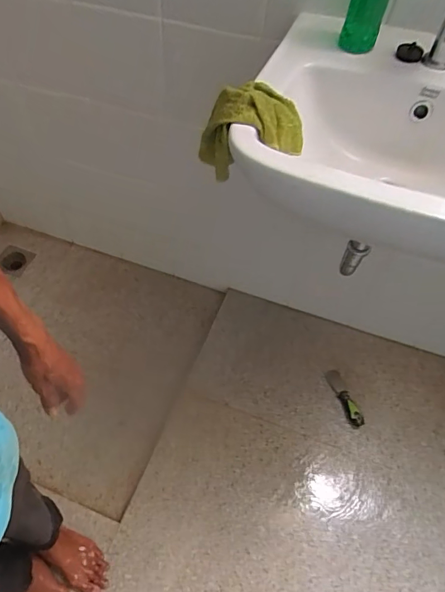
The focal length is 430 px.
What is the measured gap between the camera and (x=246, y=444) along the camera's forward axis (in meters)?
1.139

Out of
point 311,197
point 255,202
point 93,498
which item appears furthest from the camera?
point 255,202

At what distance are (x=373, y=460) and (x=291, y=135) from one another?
87.6 cm

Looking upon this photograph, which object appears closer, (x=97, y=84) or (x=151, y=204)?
(x=97, y=84)

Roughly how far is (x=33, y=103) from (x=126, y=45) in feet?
1.226

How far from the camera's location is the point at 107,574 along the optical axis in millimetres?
916

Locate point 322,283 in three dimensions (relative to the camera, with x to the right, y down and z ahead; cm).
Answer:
(30.6, -3.1, 139.6)

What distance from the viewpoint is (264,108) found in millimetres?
621

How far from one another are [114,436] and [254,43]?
3.200 feet

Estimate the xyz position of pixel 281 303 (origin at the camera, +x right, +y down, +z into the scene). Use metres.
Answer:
(0.192, 0.034, 1.471)

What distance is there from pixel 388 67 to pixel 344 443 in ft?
2.833

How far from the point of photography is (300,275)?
1.415 meters

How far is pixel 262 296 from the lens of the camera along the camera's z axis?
1.503m

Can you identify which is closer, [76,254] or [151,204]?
[151,204]

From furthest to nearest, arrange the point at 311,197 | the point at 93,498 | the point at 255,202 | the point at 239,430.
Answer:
the point at 255,202, the point at 239,430, the point at 93,498, the point at 311,197

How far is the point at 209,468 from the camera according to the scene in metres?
1.086

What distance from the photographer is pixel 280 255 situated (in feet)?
4.628

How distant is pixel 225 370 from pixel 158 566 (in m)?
0.559

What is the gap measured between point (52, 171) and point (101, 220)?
219 mm

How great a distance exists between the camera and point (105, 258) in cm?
156.9

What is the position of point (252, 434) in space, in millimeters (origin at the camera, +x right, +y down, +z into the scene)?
(81, 384, 1157)

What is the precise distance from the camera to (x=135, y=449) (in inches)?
44.21
